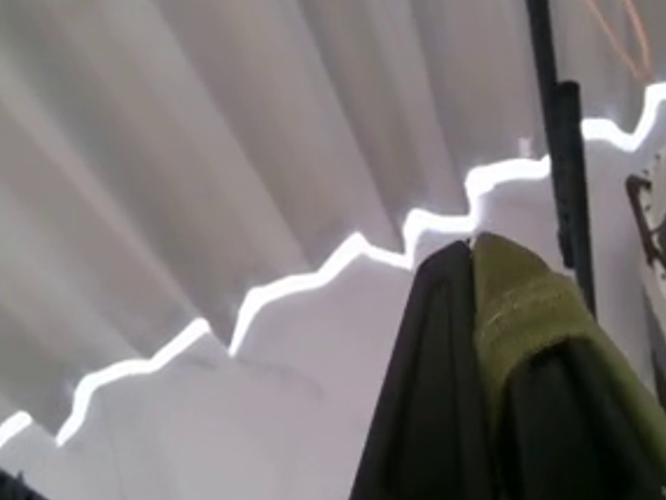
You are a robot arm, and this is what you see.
What's the depth of the spot at column 295, row 325 in this frame?
Answer:
approximately 1.62 m
Need the farther of the spot at column 662, row 115 and the spot at column 274, row 487 from the camera.
Answer:
the spot at column 662, row 115
Camera-to-spot at column 428, row 216 range?
Answer:
approximately 1.67 m
Q: distance between the spot at column 335, row 181 and the spot at column 412, row 127?
Answer:
approximately 0.19 m
Is the spot at column 412, row 127 more than 2.8 m from where the picture was taken?
Answer:
no
